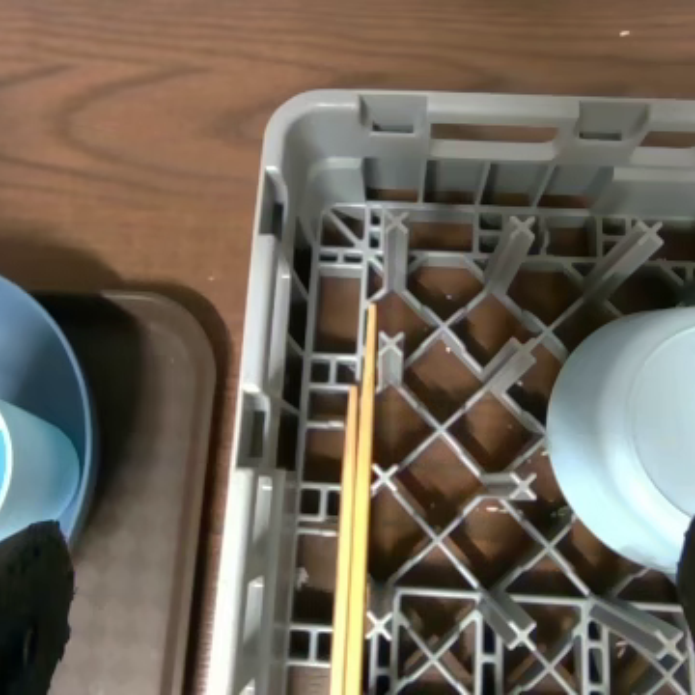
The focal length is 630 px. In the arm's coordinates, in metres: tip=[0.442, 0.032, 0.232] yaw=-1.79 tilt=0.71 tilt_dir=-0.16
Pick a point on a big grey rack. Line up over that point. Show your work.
Big grey rack: pixel (309, 157)
Going straight down, the gripper lands at: (382, 538)
Error right in the picture ≈ -0.034 m
Error up in the picture ≈ 0.177 m
Picture right, in the arm's axes = (cos(yaw), sin(yaw)) = (cos(-1.79), sin(-1.79)) = (-0.217, -0.976)
Picture up, in the arm's axes = (-sin(yaw), cos(yaw)) = (0.976, -0.217)
Move = error right × picture right + error up × picture up = -0.034 × (-0.217, -0.976) + 0.177 × (0.976, -0.217) = (0.180, -0.005) m
Goal = tip + move = (0.442, 0.032) + (0.180, -0.005) = (0.622, 0.027) m
Distance to move = √(0.180² + (-0.005)²) = 0.180 m
Lined up before moving (within 0.02 m)? 0.180 ≥ 0.02, so no
